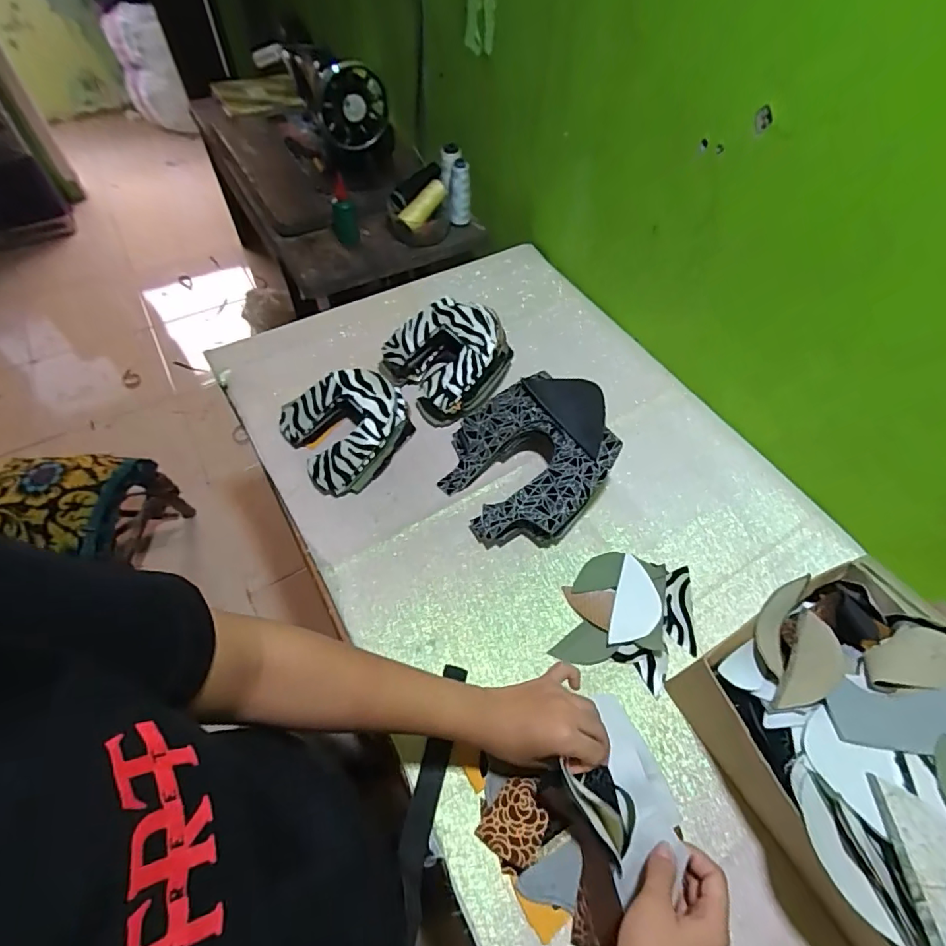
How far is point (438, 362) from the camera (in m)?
0.704
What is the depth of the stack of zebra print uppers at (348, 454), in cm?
69.1
